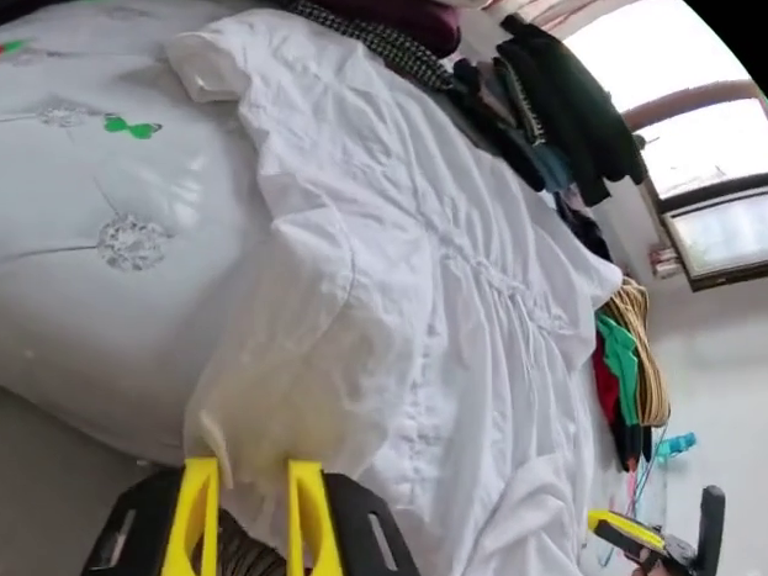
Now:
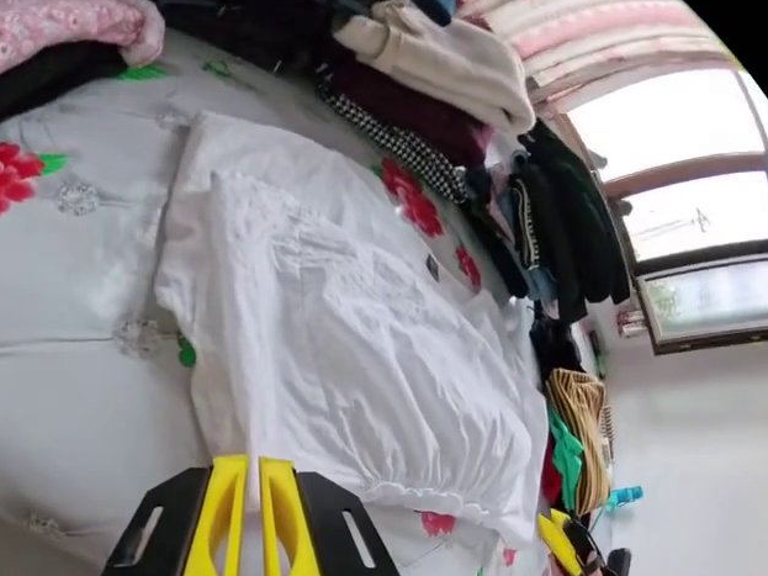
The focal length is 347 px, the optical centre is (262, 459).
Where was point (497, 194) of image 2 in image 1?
[486, 80]
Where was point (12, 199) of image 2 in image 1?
out of view
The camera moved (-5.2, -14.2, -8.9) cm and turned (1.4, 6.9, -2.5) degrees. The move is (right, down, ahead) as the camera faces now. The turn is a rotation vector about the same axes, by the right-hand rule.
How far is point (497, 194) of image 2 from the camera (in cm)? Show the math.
Same point in image 1: (486, 80)
Lens distortion: too large to triangulate
Depth by eye ≈ 42.8 cm
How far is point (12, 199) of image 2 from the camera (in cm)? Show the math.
Same point in image 1: out of view, so can't triangulate
Depth by eye ≈ 16.5 cm
